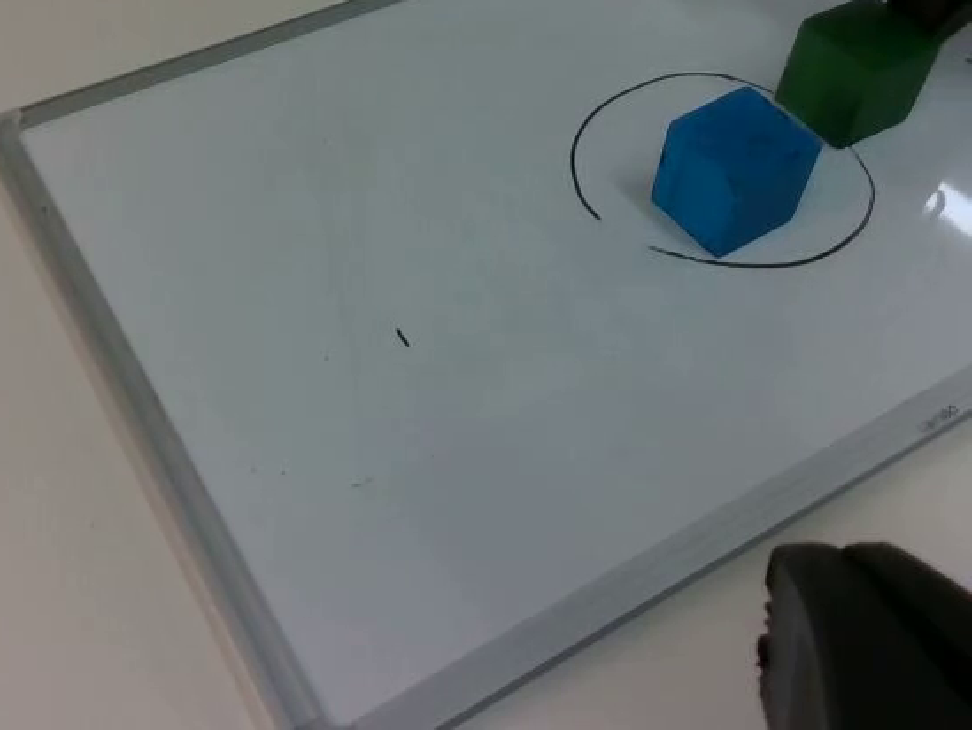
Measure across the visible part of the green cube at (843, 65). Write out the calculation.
Physical size ≈ 7.0 cm
Edges: (796, 42), (915, 102)
Apparent size = √((915 − 796)² + (102 − 42)²) = 133 px
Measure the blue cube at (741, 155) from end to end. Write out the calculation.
Physical size ≈ 6.7 cm
Edges: (687, 231), (777, 108)
Apparent size = √((777 − 687)² + (231 − 108)²) = 152 px
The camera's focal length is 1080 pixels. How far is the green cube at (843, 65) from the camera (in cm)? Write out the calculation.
Depth = focal length × physical size / apparent size = 1080 × 7.0 / 133 = 56.8 cm
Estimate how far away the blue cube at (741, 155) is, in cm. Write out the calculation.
Depth = focal length × physical size / apparent size = 1080 × 6.7 / 152 = 47.6 cm
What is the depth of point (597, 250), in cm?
51.6
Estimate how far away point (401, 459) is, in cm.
44.0
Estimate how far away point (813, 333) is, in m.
0.484
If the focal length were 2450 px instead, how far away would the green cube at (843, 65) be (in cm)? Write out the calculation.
Depth = focal length × physical size / apparent size = 2450 × 7.0 / 133 = 128.9 cm
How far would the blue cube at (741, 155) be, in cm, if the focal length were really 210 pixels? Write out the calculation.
Depth = focal length × physical size / apparent size = 210 × 6.7 / 152 = 9.3 cm
